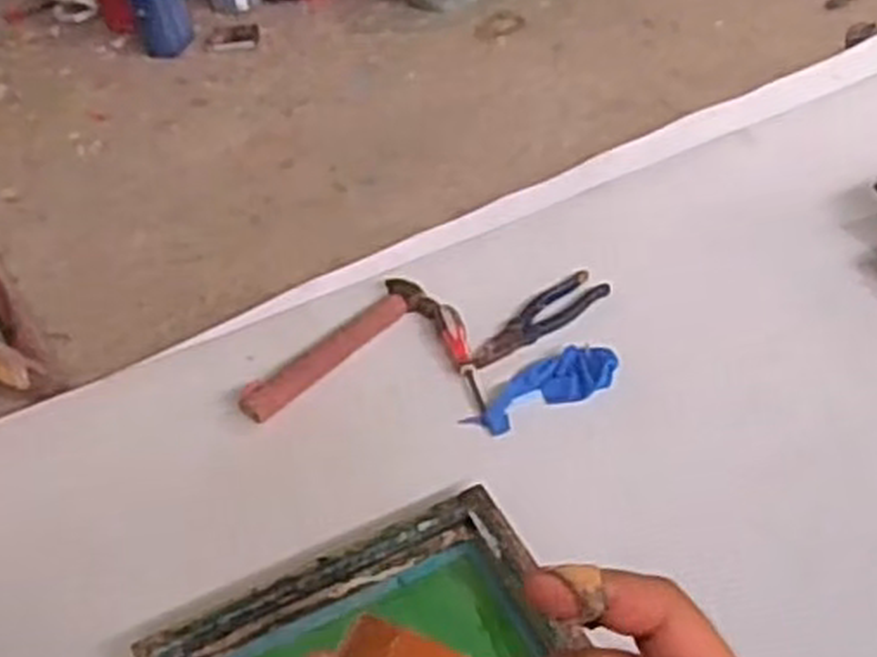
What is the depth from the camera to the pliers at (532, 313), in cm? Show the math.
Edge pixels: (473, 366), (604, 282)
Actual span parallel to the image plane ~ 19.0 cm
Apparent span = sqrt((604 - 473)**2 + (366 - 282)**2) = 156 px
Focal length ~ 1010 px
Depth = focal length * actual span / apparent span = 1010 * 19.0 / 156 = 123.0 cm
